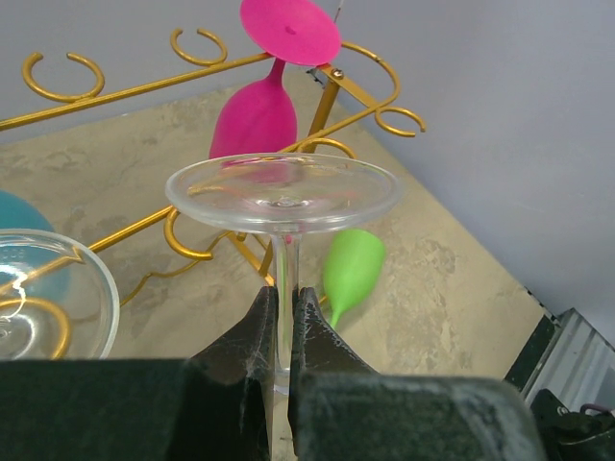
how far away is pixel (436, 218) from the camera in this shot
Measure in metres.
Roughly 0.714 m.
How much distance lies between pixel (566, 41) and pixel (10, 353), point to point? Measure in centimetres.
Roughly 68.5 cm.
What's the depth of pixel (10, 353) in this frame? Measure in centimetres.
Roughly 10.9 cm.
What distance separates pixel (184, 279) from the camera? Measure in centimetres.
Roughly 49.2 cm.
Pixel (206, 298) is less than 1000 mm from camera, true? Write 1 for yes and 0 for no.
1
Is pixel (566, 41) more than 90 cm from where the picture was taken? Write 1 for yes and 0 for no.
0
